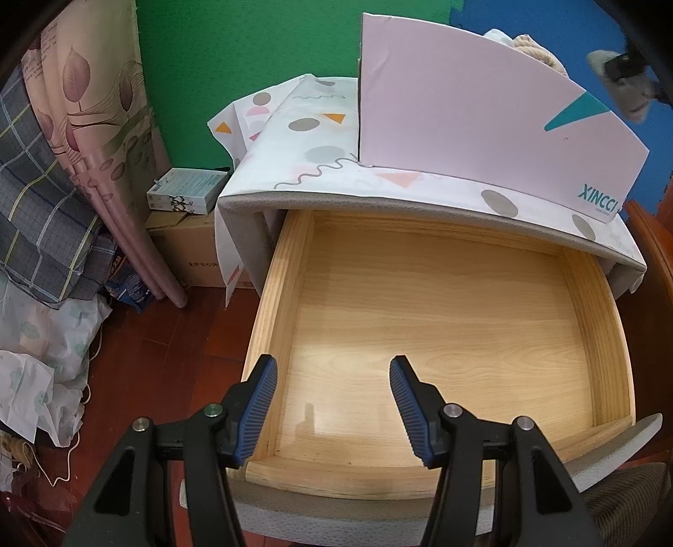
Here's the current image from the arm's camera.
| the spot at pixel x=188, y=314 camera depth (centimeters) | 62 |
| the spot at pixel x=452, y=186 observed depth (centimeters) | 16 |
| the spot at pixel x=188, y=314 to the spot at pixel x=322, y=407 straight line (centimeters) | 56 |
